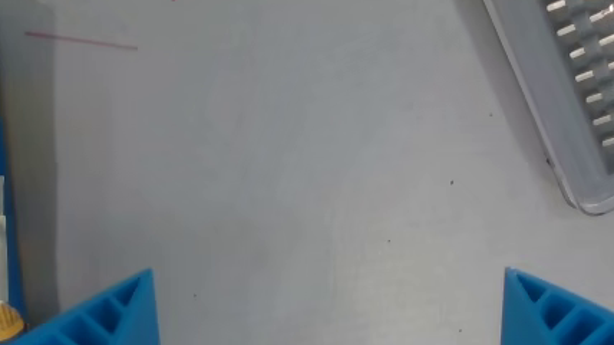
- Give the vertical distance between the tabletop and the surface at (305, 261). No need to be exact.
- Approximately 0 inches
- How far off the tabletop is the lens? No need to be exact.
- Approximately 14 inches
